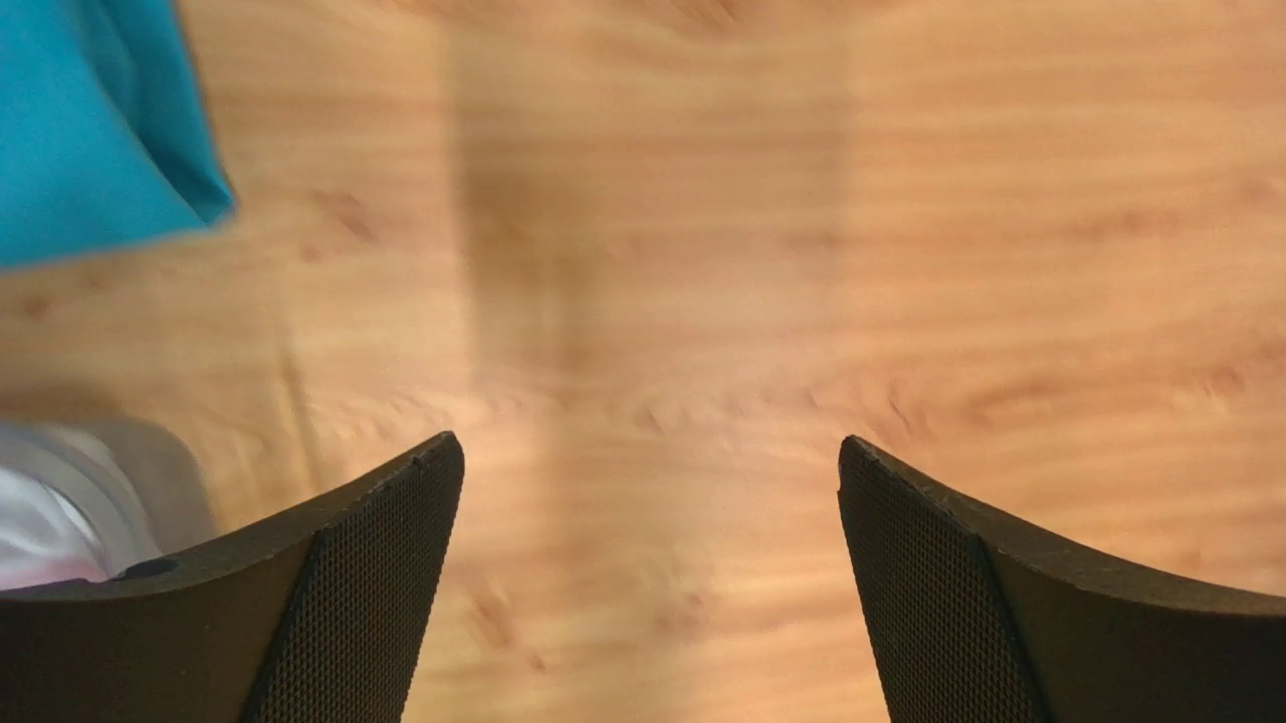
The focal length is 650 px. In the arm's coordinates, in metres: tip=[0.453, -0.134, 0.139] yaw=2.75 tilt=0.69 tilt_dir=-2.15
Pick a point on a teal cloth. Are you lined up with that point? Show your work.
Teal cloth: pixel (114, 182)
Going straight down, the gripper lands at: (604, 354)
Error right in the image ≈ -0.157 m
Error up in the image ≈ 0.064 m
Image right, in the arm's axes = (cos(yaw), sin(yaw)) = (cos(2.75), sin(2.75)) = (-0.924, 0.382)
Image up, in the arm's axes = (-sin(yaw), cos(yaw)) = (-0.382, -0.924)
Move = error right × image right + error up × image up = -0.157 × (-0.924, 0.382) + 0.064 × (-0.382, -0.924) = (0.121, -0.119) m
Goal = tip + move = (0.453, -0.134) + (0.121, -0.119) = (0.574, -0.253) m
Distance to move = √(0.121² + (-0.119)²) = 0.170 m
Lined up (within 0.02 m)? 0.170 ≥ 0.02, so no
